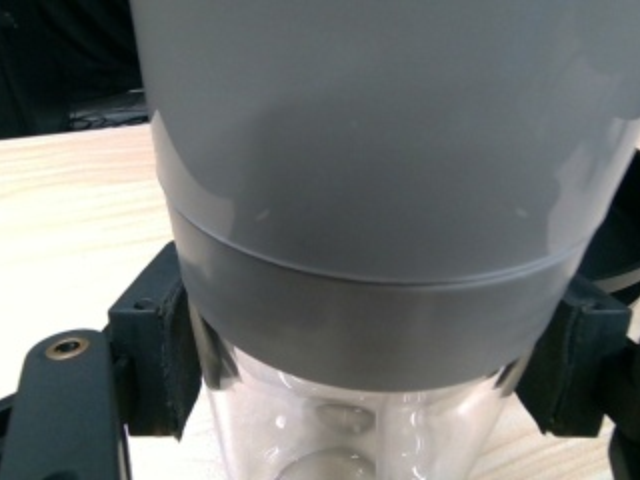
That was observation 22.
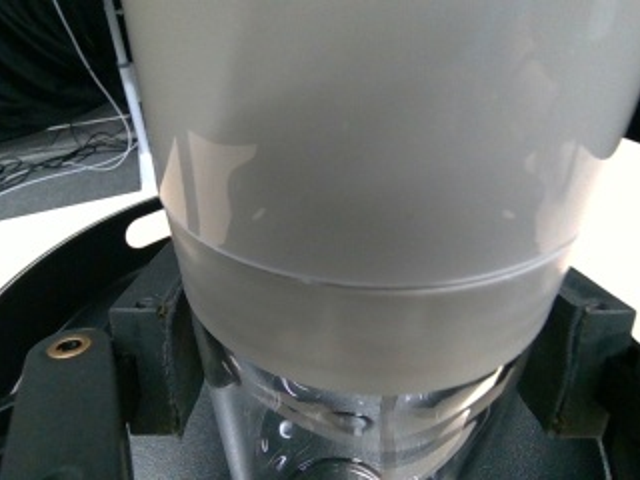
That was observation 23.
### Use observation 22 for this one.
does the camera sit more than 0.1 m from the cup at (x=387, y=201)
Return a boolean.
False

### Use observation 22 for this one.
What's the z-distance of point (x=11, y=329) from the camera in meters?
0.207

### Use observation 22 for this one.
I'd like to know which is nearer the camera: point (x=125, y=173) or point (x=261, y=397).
point (x=261, y=397)

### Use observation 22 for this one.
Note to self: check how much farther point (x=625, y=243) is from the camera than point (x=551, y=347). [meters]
0.189

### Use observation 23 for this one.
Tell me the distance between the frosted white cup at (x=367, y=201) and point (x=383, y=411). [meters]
0.036

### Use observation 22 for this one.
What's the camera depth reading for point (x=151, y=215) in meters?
0.289

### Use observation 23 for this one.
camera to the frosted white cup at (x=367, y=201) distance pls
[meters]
0.046

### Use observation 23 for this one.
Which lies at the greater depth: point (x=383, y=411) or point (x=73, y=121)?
point (x=73, y=121)

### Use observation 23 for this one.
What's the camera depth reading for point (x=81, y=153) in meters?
1.881

